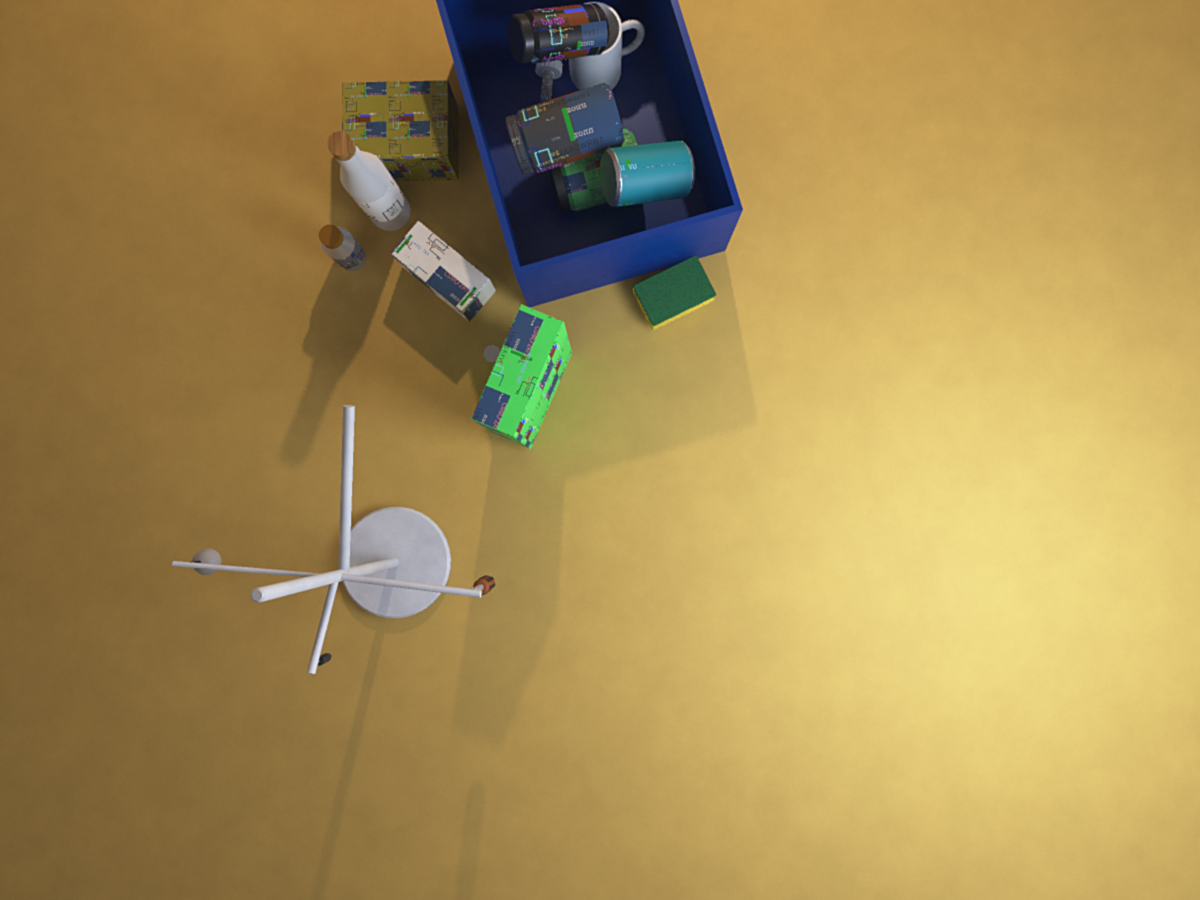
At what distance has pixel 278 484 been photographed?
3.994ft

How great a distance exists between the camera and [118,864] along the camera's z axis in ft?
3.88

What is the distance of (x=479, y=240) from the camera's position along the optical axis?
1.24 meters

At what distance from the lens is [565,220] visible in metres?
1.24

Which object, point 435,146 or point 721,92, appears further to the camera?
point 721,92

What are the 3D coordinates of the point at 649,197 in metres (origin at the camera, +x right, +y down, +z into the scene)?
(0.066, -0.334, 1.112)

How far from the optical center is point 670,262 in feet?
3.96

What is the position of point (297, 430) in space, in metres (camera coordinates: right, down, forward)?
(-0.440, -0.028, 1.222)

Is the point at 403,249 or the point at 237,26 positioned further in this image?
the point at 237,26

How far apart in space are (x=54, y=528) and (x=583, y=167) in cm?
92.0

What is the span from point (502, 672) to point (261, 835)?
0.41m

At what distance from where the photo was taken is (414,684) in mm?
1194

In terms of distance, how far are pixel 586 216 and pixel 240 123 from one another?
538 millimetres

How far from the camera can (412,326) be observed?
123.0cm

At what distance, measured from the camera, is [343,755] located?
1.19 meters

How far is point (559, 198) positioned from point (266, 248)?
1.466 ft
